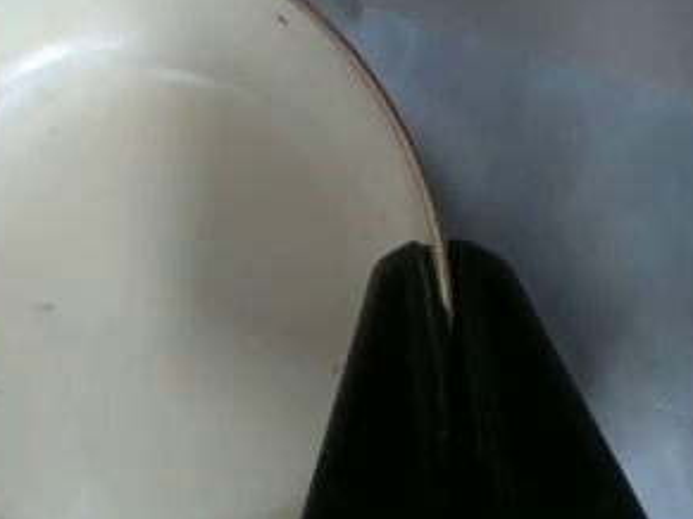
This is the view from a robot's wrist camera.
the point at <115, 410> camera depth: 6.7 in
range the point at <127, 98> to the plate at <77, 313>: 1.9 in
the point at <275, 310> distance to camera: 6.3 in
